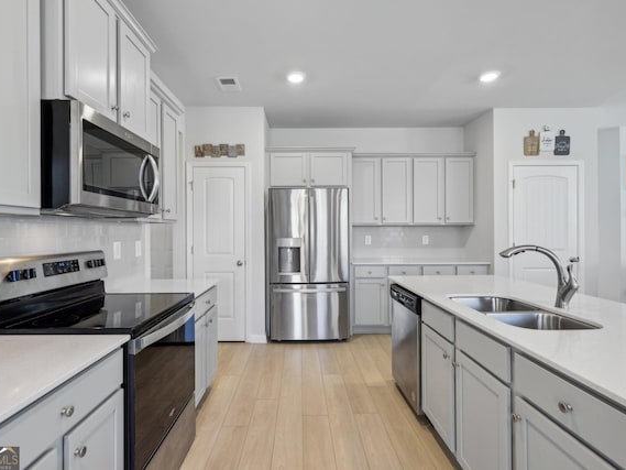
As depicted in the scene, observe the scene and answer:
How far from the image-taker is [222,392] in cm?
285

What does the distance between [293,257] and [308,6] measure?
2.46 metres

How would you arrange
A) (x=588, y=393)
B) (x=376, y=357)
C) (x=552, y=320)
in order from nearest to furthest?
(x=588, y=393) < (x=552, y=320) < (x=376, y=357)

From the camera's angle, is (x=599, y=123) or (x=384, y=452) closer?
(x=384, y=452)

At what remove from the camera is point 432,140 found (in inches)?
200

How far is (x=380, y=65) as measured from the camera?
3.19m

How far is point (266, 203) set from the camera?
4255mm

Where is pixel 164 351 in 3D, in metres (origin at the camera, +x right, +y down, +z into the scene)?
(-0.68, 0.53, 1.67)

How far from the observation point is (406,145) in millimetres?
5063

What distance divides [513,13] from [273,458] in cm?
308

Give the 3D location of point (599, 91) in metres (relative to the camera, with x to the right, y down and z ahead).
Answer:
(2.93, -1.47, 3.92)

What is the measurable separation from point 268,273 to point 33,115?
2957 millimetres

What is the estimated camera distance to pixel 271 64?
312 cm

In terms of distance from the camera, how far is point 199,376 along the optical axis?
7.95 feet

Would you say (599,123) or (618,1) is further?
(599,123)

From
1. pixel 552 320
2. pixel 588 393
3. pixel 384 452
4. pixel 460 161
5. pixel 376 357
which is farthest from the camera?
pixel 460 161

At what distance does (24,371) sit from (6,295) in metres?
0.62

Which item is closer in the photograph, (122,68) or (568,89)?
(122,68)

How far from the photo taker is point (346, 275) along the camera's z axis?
412 cm

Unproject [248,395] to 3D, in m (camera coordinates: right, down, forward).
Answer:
(-0.49, 1.22, 2.80)

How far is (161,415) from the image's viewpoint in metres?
1.62

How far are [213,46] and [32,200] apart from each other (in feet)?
6.56

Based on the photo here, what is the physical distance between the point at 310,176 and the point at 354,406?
2638 millimetres
